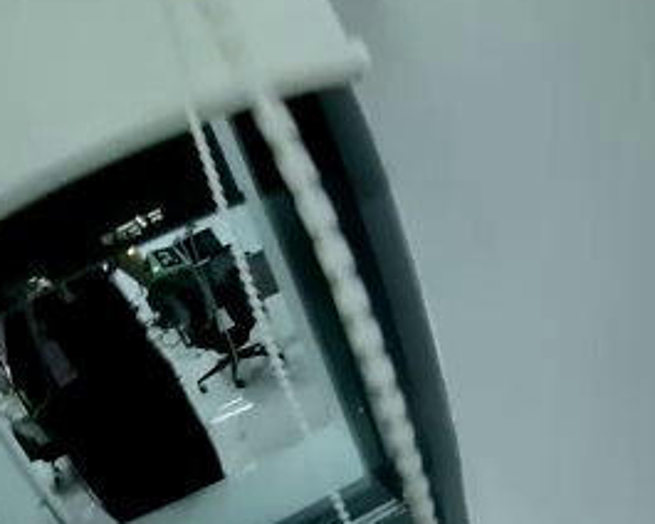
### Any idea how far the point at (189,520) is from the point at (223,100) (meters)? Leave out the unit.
0.759

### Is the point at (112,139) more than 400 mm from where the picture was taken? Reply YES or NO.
NO

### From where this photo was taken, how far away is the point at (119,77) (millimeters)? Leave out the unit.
173

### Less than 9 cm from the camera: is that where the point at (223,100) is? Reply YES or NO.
NO

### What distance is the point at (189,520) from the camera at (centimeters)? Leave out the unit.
59.8

